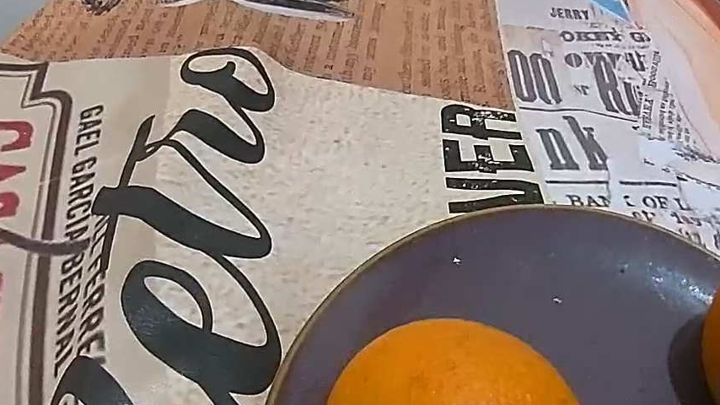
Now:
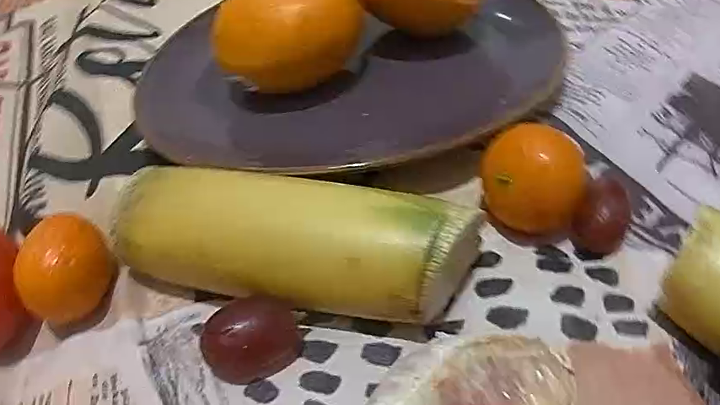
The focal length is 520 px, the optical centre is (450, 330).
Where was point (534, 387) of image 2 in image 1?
out of view
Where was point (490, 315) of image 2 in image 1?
out of view
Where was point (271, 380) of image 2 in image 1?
out of view
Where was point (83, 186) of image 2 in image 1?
out of view
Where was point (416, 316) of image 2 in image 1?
out of view
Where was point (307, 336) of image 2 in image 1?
out of view
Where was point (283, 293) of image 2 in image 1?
out of view
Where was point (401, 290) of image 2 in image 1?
out of view
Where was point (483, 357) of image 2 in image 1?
out of view
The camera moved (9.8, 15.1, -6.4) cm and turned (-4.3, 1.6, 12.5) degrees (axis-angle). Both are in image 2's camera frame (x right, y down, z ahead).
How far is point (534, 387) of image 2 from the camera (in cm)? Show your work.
Same point in image 1: out of view, so can't triangulate
Depth by eye ≈ 12.4 cm
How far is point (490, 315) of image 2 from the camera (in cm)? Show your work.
Same point in image 1: out of view, so can't triangulate
Depth by eye ≈ 14.6 cm
